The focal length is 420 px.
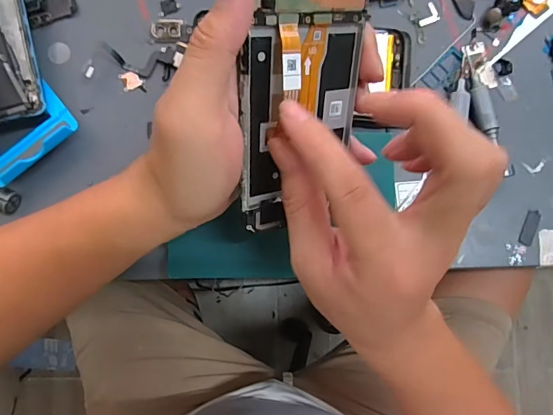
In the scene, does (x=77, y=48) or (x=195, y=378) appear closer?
(x=77, y=48)

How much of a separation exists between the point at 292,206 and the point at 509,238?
0.207 meters

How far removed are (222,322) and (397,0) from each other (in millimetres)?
825

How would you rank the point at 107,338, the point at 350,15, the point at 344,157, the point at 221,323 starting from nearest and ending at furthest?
1. the point at 344,157
2. the point at 350,15
3. the point at 107,338
4. the point at 221,323

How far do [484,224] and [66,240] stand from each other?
0.300 m

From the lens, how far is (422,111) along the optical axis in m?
0.173

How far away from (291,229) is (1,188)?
21.3cm

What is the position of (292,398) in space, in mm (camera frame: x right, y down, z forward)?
(18, 228, 486)

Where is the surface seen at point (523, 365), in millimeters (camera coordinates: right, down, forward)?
(614, 399, 1056)

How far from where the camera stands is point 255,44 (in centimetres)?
20.3

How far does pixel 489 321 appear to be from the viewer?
534mm

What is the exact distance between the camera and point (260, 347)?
98.6 centimetres

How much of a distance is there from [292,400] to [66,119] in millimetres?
386

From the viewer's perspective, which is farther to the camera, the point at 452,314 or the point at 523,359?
the point at 523,359

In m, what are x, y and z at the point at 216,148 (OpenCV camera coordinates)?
(-0.029, -0.027, 0.197)

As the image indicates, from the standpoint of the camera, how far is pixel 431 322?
0.273 metres

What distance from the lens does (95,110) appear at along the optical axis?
322 mm

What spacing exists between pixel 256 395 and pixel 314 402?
72mm

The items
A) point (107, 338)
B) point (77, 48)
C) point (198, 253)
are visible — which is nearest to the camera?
point (198, 253)

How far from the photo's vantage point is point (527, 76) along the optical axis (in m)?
0.353

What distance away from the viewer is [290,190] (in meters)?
0.221

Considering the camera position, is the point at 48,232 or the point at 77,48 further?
the point at 77,48

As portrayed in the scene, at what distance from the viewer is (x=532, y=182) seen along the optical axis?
1.120ft
